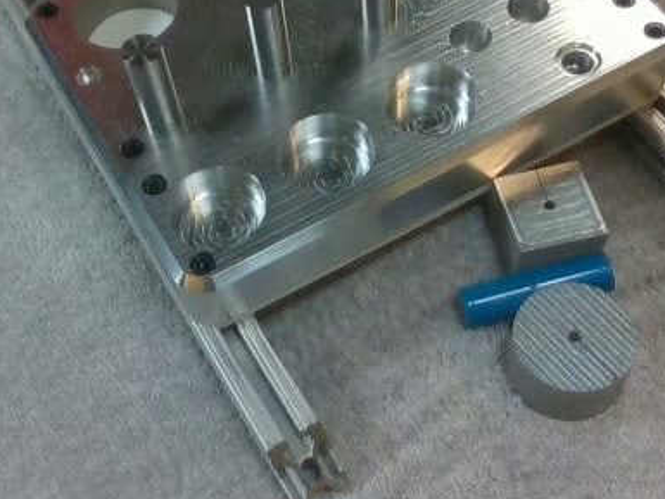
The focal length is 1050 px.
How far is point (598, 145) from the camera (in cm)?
50.3
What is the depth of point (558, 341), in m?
0.422
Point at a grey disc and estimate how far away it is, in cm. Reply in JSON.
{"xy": [572, 341], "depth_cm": 42.2}
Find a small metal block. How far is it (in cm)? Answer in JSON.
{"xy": [546, 220], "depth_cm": 45.1}
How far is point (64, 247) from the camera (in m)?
0.496
